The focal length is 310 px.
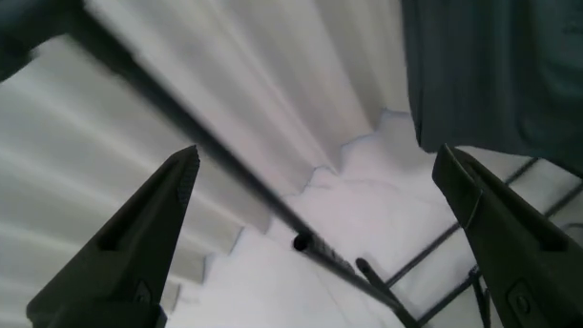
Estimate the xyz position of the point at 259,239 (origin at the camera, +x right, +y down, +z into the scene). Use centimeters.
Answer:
(-14.0, 33.1, 134.4)

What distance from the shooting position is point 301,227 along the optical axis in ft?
1.426

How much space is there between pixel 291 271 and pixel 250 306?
0.213m

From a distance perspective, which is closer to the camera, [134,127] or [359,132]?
[134,127]

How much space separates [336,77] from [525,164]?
2.262 ft

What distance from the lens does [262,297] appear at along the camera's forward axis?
1198mm

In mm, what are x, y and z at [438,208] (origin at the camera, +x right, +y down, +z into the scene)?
(515, 156, 1078)

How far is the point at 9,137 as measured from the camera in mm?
705

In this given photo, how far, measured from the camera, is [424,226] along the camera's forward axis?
1071 millimetres

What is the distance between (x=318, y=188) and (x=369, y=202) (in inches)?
9.40

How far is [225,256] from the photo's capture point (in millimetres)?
1372

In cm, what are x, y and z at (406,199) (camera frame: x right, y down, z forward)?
(42.9, 13.4, 114.5)

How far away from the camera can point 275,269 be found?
1.240m

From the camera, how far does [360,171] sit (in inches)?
50.87

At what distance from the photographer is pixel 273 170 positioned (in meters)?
1.212

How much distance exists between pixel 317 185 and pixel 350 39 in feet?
2.001

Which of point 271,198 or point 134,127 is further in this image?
point 134,127

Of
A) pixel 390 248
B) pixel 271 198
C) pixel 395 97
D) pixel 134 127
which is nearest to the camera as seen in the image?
pixel 271 198

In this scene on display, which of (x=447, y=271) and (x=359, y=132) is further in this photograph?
(x=359, y=132)

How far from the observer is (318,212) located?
4.231ft

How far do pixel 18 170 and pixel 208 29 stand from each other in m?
0.599

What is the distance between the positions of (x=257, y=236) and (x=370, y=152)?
612mm

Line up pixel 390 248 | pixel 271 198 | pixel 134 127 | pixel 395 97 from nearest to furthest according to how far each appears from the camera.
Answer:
1. pixel 271 198
2. pixel 134 127
3. pixel 390 248
4. pixel 395 97
